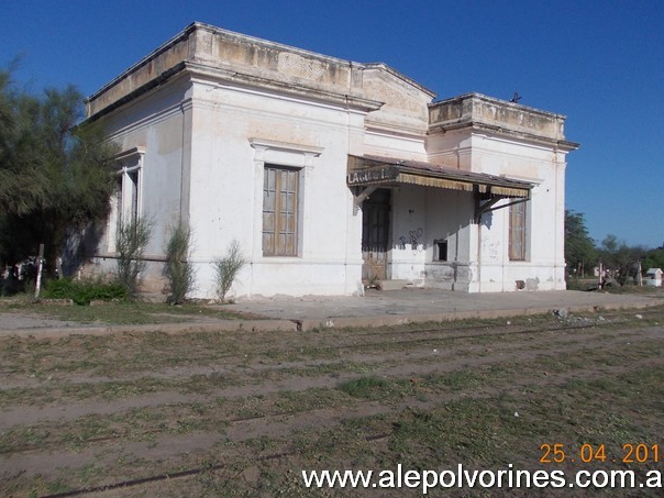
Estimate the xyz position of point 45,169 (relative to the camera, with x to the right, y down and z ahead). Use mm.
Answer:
(-6811, -1885, 14503)

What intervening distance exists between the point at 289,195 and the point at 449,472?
37.6ft

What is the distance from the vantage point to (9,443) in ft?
15.4

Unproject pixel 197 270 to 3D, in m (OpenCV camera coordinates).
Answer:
(-3.02, 0.49, 13.71)

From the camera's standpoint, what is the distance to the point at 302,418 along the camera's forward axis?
18.5ft

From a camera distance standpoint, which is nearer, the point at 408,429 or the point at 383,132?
the point at 408,429

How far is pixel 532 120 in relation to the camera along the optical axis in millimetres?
20529

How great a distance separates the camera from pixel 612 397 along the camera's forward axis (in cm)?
682

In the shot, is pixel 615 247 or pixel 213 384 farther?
pixel 615 247

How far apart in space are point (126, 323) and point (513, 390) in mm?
6161

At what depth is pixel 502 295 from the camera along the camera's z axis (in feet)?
60.4

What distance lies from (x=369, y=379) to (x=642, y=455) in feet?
9.44

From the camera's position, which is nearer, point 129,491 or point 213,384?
point 129,491

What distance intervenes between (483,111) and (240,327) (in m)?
11.9

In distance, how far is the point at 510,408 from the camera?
619 cm

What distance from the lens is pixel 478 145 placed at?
18.8 m

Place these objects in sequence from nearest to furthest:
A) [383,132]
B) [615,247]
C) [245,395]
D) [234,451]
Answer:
[234,451], [245,395], [383,132], [615,247]

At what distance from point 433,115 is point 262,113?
705 centimetres

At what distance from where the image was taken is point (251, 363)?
26.1ft

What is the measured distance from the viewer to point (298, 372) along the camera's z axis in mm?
7522

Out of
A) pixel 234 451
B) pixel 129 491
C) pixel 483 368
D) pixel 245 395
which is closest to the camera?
pixel 129 491

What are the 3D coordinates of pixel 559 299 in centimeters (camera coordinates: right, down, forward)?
(657, 146, 1768)

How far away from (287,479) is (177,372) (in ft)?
11.3
